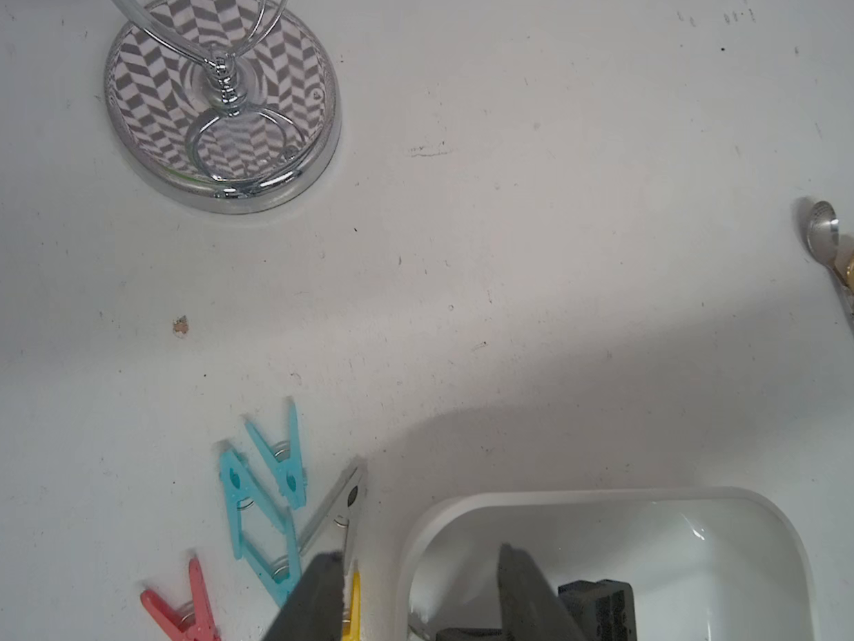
* **gripper tip distance to the light blue clothespin near (245, 492):** 205mm
* **distance from fingertips to the red clothespin near (195, 636):** 229mm
